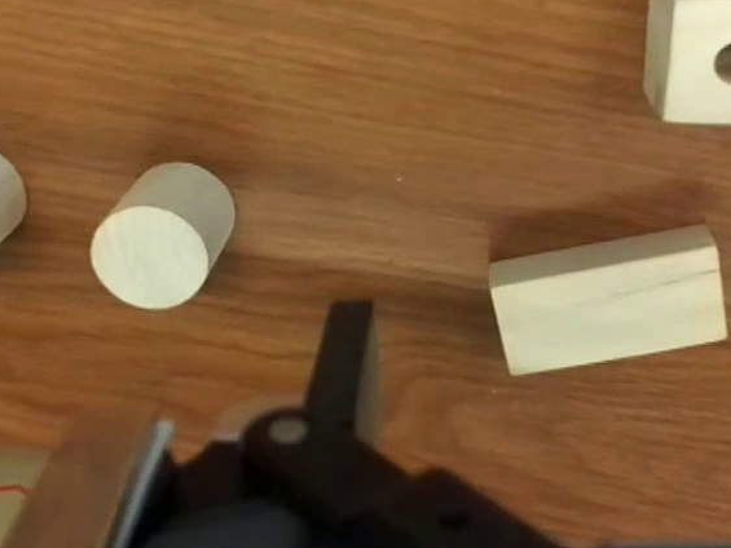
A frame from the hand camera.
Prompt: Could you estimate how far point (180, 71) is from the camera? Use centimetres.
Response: ~25.4 cm.

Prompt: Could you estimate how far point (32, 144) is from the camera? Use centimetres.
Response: ~27.0 cm.

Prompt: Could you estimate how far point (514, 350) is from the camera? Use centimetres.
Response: ~25.8 cm.

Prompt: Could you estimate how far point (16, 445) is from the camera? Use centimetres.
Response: ~32.1 cm.

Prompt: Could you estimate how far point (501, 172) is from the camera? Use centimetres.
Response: ~25.6 cm.

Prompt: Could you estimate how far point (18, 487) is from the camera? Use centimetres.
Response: ~32.5 cm.

